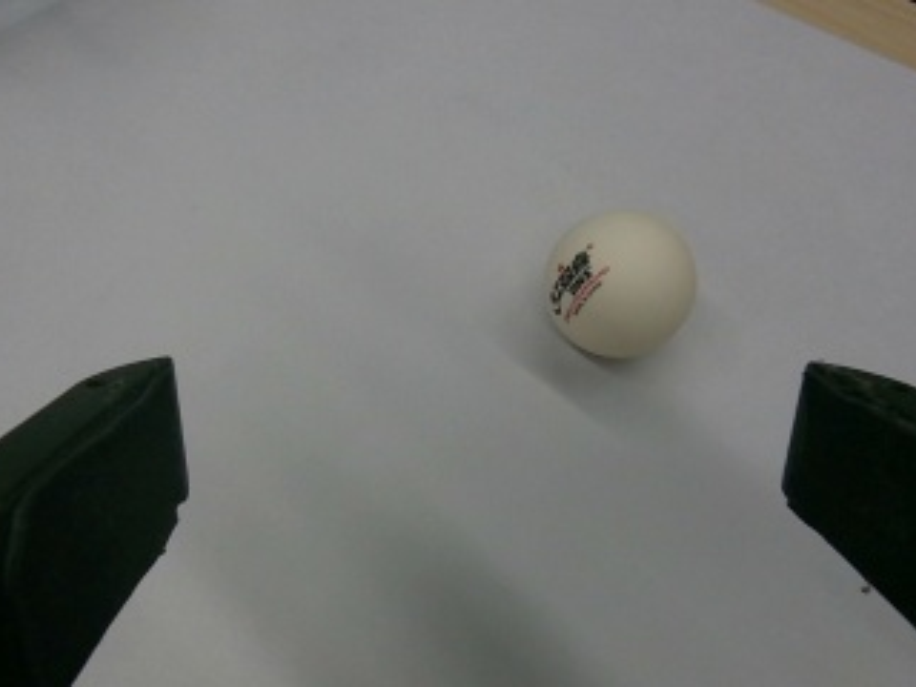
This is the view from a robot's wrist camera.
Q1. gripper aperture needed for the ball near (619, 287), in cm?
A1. Around 3.7 cm

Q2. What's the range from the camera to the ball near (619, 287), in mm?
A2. Around 152 mm

